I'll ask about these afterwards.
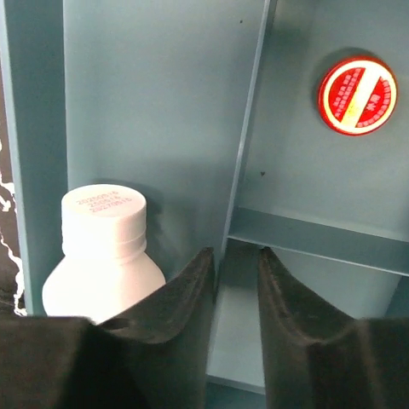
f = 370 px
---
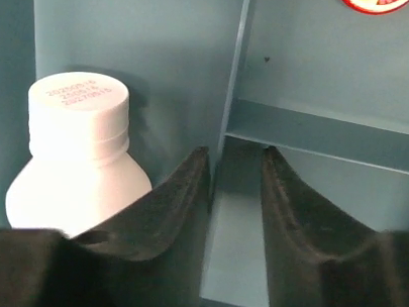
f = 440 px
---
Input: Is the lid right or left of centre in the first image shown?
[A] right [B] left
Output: B
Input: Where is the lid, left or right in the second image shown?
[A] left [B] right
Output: A
